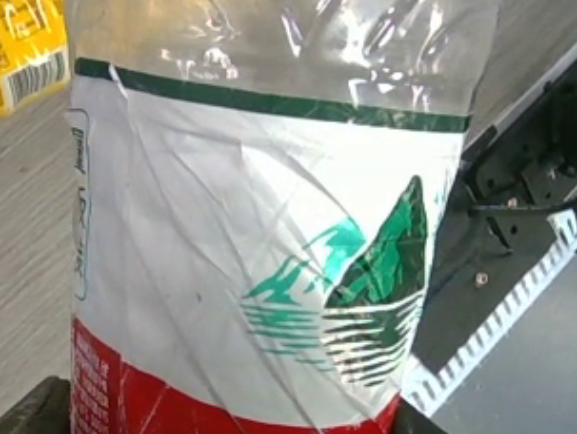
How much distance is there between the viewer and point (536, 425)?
566 mm

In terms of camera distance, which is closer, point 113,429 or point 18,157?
point 113,429

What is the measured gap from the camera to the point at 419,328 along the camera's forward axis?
0.499 metres

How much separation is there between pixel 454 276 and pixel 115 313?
441 mm

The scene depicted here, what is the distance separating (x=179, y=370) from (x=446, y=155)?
4.3 cm

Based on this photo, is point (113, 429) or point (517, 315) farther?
point (517, 315)

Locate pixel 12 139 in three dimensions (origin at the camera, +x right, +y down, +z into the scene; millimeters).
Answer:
(-133, -37, 358)

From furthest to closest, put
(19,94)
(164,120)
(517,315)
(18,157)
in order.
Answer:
1. (517,315)
2. (18,157)
3. (19,94)
4. (164,120)

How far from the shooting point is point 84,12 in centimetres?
8.8

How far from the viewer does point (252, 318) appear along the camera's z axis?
8.9 centimetres

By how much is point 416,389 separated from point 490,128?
0.184 m

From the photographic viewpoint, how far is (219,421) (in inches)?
3.61

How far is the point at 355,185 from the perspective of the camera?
0.088m

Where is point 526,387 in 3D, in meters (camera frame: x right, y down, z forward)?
(0.177, 0.127, 0.558)

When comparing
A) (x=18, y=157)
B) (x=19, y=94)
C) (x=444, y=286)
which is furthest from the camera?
(x=444, y=286)

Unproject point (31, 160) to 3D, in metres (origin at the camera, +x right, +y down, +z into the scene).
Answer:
(-0.126, -0.027, 0.363)

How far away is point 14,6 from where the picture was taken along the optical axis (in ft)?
0.956

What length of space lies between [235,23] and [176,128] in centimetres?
1.3

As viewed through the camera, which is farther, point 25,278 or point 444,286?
point 444,286

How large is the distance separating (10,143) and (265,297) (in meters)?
0.303

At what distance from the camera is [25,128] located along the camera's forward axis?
1.185ft

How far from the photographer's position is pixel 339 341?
92 mm

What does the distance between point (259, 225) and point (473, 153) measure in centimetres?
45.3
